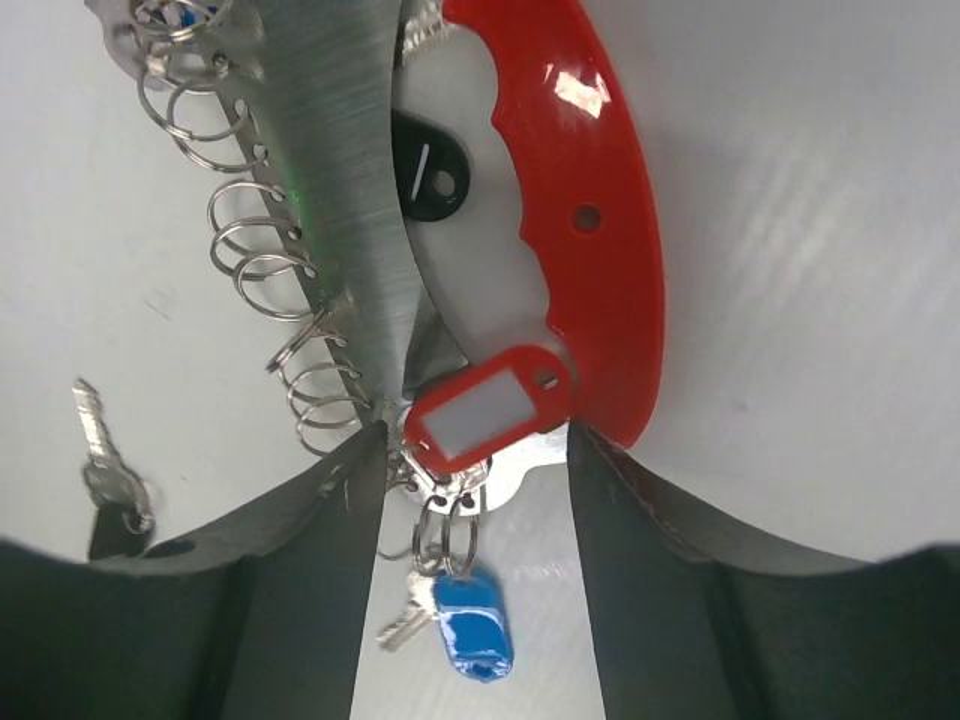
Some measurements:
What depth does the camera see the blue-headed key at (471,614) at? 0.181 m
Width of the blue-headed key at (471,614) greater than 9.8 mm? Yes
